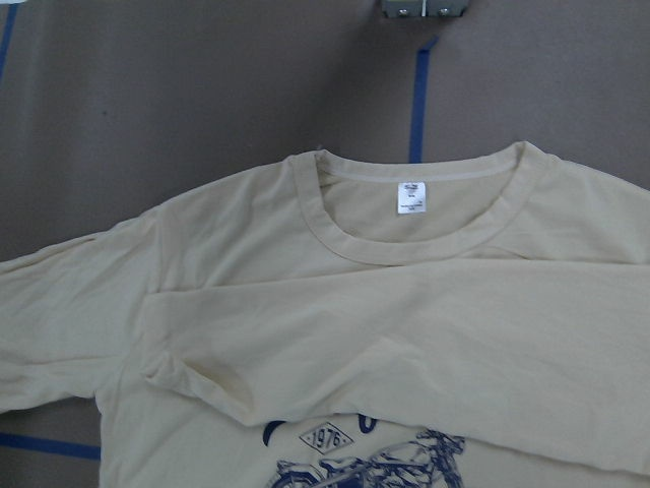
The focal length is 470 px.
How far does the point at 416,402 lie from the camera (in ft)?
1.097

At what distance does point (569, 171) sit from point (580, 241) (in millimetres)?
53

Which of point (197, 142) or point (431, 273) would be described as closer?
point (431, 273)

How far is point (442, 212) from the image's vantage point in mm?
358

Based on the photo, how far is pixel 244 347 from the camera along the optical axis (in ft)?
1.181

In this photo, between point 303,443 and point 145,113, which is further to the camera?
point 145,113

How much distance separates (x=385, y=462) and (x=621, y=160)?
10.99 inches

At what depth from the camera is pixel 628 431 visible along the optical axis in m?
0.310

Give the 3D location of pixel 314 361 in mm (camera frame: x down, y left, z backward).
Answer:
(89, 9, -351)

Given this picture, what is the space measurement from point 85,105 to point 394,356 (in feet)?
1.135

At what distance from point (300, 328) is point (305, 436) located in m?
0.077

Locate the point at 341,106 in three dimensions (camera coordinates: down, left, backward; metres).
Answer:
(-0.112, -0.013, -0.386)

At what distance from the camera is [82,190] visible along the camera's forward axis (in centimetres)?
40.6

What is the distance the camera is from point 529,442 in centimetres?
31.9

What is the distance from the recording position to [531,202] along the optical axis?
35.0 centimetres

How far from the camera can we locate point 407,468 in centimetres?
32.8

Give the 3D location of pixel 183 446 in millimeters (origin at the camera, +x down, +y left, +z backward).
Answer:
(153, 107, -352)

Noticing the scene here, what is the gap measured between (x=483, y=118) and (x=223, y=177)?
0.214 metres

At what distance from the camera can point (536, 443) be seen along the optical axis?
0.318m

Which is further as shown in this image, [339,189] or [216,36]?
[216,36]

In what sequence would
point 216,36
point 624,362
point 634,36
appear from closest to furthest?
1. point 624,362
2. point 634,36
3. point 216,36

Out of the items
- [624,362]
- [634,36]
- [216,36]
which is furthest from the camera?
[216,36]

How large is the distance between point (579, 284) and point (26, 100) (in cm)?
49.4
